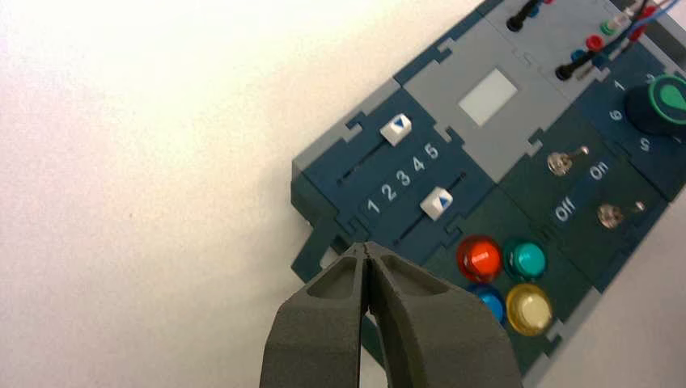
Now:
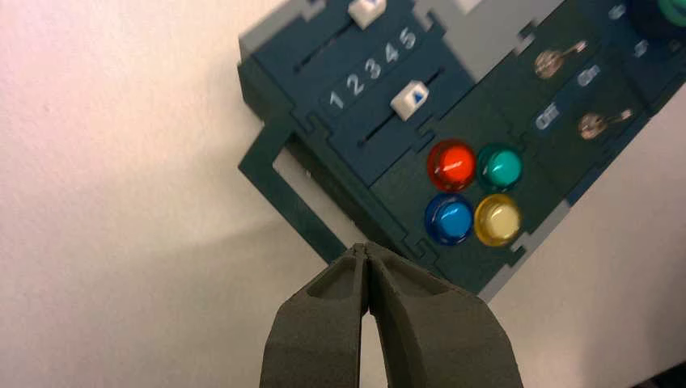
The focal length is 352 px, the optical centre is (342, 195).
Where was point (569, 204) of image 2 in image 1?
[599, 291]
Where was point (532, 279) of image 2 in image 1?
[578, 367]
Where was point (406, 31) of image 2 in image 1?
[429, 145]
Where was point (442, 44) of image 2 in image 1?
[461, 153]
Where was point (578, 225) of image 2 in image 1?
[619, 309]
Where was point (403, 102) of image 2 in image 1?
[431, 204]
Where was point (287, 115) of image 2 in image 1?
[332, 220]
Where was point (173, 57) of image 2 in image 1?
[233, 169]
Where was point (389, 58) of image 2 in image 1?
[417, 168]
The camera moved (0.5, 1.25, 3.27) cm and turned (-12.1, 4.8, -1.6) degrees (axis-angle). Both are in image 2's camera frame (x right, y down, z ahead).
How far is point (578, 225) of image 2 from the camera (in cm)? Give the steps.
In image 1: (619, 309)
Lens distortion: small
Corrected for the turn = (619, 309) rotated by (12.1, -4.8, 1.6) degrees = (562, 233)
Disparity in x = 562 − 578 = -16 px
Pixels from centre = 562 − 342 = 220 px
Depth = (focal length × move right − pixels from centre × move ahead) / disparity = (352 × 0.5 − 220 × 3.27) / (-16) = (176 − 719.4) / (-16) = -543.4 / (-16) = 34.0 cm
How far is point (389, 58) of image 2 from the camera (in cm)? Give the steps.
In image 1: (417, 168)
Lens distortion: small
Corrected for the turn = (417, 168) rotated by (12.1, -4.8, 1.6) degrees = (391, 94)
Disparity in y = 94 − 58 = 36 px
Pixels from centre = 94 − 195 = -101 px
Depth = (focal length × move down − pixels from centre × move ahead) / disparity = (352 × 1.25 − (-101) × 3.27) / 36 = (440 − (-330.27)) / 36 = 770.27 / 36 = 21.4 cm
